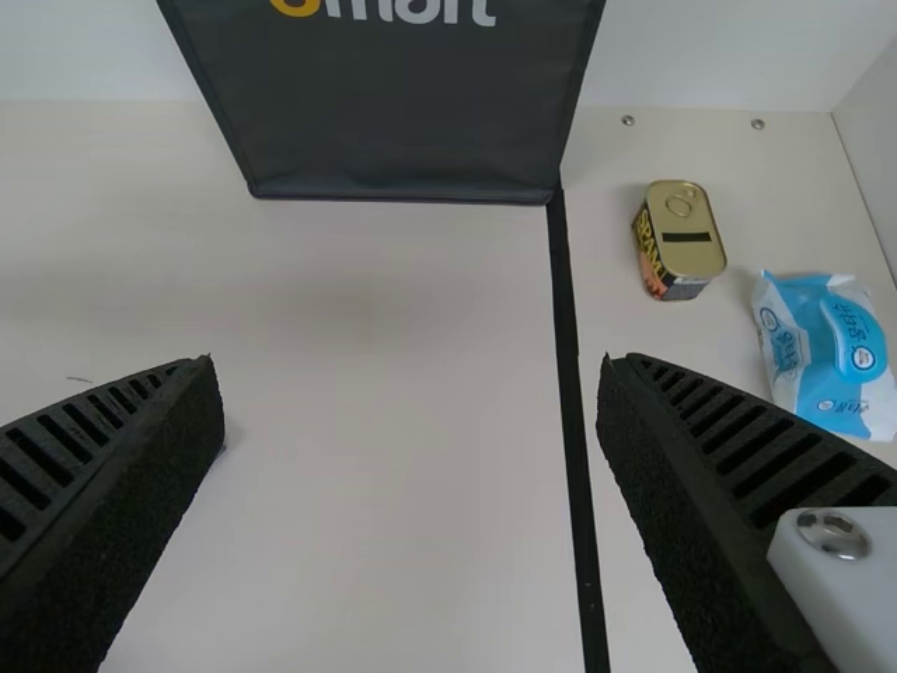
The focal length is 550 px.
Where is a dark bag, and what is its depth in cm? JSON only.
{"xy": [341, 98], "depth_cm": 43.8}
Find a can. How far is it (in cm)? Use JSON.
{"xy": [674, 227], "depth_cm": 47.4}
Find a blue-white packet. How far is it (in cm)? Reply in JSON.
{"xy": [823, 347], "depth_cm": 41.4}
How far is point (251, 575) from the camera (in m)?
0.40
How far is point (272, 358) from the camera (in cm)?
47.0
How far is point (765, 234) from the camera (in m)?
0.53
